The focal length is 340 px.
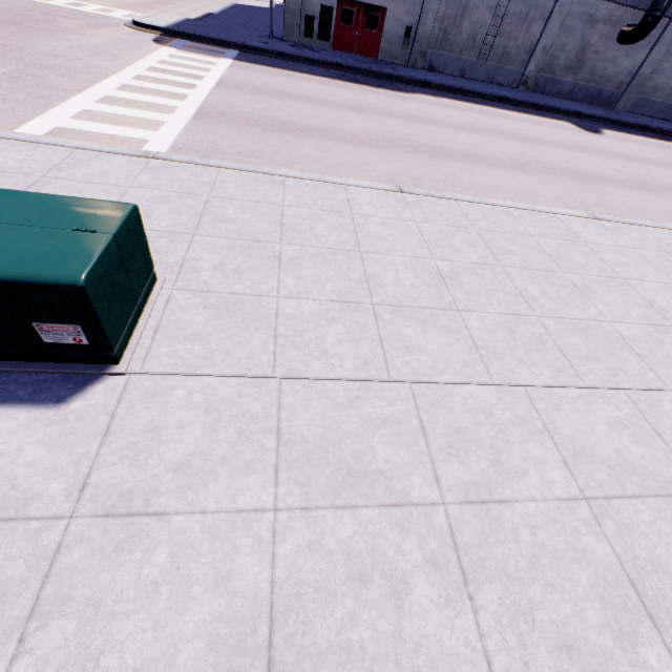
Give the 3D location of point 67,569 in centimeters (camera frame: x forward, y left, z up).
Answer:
(216, 173, -150)

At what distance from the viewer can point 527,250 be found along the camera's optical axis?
251 inches

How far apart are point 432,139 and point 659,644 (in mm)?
12960

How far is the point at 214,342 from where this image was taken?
360 cm

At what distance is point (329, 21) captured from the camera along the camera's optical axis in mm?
19969

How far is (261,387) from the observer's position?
3.34 m

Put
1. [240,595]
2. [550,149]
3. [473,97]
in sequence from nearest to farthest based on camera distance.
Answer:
[240,595]
[550,149]
[473,97]

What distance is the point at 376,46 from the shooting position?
21234mm

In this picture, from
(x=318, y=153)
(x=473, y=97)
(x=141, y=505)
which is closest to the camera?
(x=141, y=505)

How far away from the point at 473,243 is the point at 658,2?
27.3 metres

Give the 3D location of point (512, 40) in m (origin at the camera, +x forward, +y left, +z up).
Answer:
(21.47, -11.30, 18.89)

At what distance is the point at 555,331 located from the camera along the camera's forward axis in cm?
477

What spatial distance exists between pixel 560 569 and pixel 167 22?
25838 mm

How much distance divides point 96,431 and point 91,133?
7.65m

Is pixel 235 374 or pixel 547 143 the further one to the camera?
pixel 547 143

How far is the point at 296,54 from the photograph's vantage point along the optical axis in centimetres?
1750

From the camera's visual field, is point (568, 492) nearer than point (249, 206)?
Yes

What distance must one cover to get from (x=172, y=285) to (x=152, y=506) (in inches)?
101

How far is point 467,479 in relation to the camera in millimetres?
3041

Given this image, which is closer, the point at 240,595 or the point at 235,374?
the point at 240,595

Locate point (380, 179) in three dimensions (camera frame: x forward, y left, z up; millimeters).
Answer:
(8320, -1105, 3887)

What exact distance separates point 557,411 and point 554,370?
656mm

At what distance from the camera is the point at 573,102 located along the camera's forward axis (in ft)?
76.5
